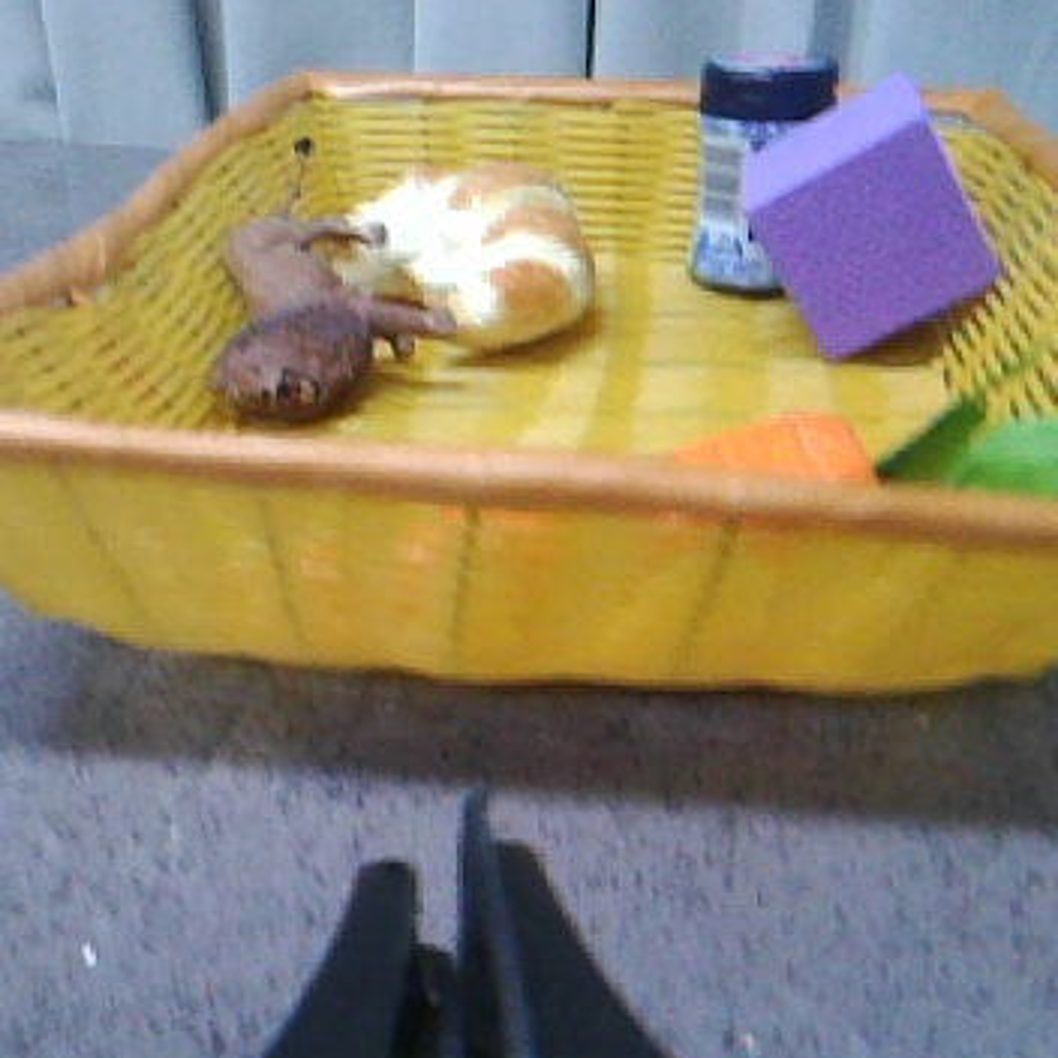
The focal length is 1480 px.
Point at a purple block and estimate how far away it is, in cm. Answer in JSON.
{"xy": [864, 220], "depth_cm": 45.5}
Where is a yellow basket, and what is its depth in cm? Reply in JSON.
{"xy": [497, 524], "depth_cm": 26.4}
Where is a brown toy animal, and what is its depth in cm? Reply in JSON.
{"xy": [296, 359], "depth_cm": 43.0}
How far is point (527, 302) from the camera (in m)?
0.479
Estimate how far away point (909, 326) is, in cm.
49.3
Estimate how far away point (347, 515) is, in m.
0.267
